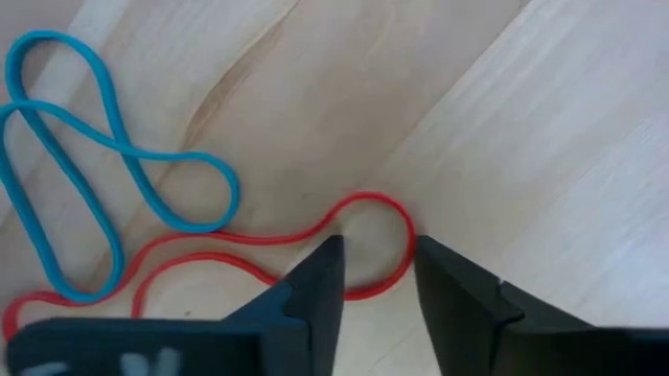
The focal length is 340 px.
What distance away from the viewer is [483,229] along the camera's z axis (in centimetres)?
9.2

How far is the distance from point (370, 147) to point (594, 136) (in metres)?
0.056

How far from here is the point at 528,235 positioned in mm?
92

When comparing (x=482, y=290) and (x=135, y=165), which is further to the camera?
(x=135, y=165)

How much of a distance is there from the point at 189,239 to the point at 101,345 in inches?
2.47

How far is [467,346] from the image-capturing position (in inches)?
2.68

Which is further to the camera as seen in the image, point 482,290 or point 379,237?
point 379,237

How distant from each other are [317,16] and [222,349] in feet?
0.244

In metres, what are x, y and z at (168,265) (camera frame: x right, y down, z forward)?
(-0.049, 0.022, 0.099)

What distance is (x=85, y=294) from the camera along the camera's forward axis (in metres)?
0.102

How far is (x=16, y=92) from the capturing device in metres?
0.087

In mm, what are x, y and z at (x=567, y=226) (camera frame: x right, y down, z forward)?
(62, 9, 91)

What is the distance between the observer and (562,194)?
3.48 inches

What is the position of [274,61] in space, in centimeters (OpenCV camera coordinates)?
(-1.6, -3.2, 8.3)

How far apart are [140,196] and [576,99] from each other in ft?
0.383

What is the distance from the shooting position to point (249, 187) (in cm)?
9.2

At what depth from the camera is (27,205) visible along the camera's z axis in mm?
96

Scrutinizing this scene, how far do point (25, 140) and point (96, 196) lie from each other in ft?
0.075

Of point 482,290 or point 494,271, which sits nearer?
point 482,290

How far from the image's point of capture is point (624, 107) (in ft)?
0.270

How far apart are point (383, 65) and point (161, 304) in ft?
0.308
